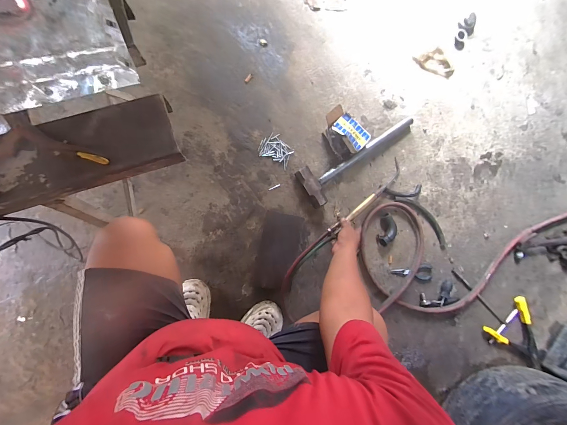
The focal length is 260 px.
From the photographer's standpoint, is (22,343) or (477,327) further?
(477,327)

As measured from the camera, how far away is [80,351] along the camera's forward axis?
460 millimetres

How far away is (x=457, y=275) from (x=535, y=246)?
0.392 m

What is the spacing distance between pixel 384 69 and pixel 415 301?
857 mm

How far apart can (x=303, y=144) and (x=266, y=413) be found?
826 mm

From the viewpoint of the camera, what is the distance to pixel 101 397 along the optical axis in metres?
0.255

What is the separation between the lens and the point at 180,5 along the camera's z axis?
89.0cm

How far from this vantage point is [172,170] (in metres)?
0.883

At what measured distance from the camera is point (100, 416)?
22.1 cm

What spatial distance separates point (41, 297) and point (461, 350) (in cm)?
152.2

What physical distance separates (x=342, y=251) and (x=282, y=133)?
0.483m

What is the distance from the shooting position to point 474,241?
3.436ft

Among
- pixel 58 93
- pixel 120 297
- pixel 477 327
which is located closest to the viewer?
pixel 58 93

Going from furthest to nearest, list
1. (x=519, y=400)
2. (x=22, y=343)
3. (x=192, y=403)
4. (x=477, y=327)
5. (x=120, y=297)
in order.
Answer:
1. (x=477, y=327)
2. (x=519, y=400)
3. (x=22, y=343)
4. (x=120, y=297)
5. (x=192, y=403)

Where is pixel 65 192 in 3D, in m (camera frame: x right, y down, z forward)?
(-0.335, -0.031, 0.393)

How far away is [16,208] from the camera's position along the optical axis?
382mm

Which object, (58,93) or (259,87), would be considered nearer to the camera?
(58,93)

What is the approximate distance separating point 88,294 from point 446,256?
44.48 inches

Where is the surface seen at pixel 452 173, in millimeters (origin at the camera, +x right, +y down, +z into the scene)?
(640, -146, 1007)

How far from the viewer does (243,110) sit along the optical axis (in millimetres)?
918

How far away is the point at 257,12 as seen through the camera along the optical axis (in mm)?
938

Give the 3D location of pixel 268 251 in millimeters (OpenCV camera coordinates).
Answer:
(-51, 133, 866)

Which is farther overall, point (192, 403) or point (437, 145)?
point (437, 145)
